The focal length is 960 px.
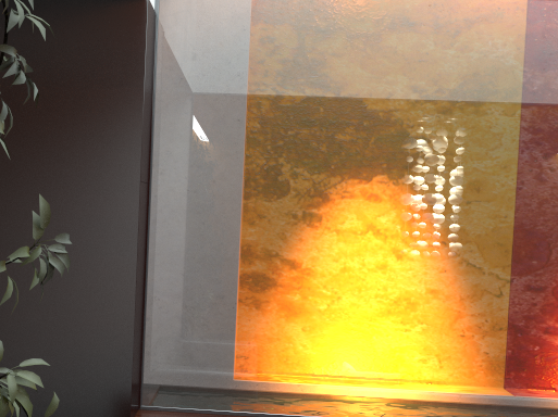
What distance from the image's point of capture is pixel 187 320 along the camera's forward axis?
19.1 ft

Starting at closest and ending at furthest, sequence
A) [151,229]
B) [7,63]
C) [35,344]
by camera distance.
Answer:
[7,63] → [35,344] → [151,229]

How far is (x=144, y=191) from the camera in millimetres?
5596

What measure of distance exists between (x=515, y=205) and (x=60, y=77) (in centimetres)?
275

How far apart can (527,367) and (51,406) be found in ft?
13.8

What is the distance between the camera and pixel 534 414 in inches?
231

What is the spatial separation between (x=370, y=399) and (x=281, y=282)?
88cm

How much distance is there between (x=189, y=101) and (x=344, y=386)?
196 centimetres

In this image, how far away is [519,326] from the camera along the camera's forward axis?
19.3 ft

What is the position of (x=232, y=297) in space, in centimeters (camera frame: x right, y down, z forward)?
(-28, 54, 584)

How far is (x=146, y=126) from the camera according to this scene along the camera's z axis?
18.3 feet

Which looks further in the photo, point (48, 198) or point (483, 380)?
point (483, 380)

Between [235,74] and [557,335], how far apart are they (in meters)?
2.45

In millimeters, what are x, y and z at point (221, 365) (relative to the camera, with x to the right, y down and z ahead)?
(-349, 956, 5830)

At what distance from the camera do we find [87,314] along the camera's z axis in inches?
210

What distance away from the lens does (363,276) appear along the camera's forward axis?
586 centimetres

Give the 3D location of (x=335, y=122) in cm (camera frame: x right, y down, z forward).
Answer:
(33, -51, 587)

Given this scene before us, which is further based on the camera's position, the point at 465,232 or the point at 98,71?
the point at 465,232

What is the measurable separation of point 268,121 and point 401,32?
0.94 m

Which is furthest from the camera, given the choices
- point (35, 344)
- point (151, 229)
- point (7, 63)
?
point (151, 229)

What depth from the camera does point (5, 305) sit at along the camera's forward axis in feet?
17.5

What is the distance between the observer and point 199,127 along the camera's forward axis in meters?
5.85
